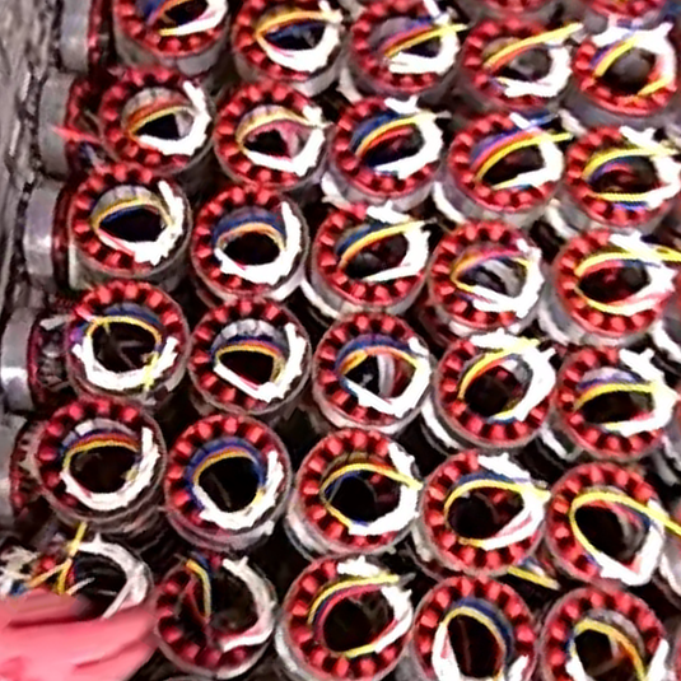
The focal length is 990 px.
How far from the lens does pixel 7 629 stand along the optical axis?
1.588 ft

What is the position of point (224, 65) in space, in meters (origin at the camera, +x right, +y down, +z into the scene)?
(-0.098, -0.231, 0.853)

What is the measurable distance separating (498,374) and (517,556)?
5.66 inches

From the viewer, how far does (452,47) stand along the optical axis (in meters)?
0.78

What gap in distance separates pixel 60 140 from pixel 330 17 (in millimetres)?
234

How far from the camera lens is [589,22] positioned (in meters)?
0.81

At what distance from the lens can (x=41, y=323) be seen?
0.75 meters

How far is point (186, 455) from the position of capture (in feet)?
2.27

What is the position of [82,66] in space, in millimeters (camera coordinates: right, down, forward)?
(-207, -219, 811)

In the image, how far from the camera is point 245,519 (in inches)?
25.87

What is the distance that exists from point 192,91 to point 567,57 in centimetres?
29.2

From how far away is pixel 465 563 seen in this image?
0.68 metres

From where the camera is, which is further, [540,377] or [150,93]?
[150,93]

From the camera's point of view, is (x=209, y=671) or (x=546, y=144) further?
(x=546, y=144)

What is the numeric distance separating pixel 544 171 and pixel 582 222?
0.05 m

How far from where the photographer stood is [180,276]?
775mm

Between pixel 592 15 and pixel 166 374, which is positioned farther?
pixel 592 15

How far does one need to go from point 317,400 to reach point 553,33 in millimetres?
354

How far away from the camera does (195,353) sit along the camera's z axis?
28.12 inches

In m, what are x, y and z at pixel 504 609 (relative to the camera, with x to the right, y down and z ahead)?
(0.115, 0.187, 0.678)

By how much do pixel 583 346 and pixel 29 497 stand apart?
16.77 inches
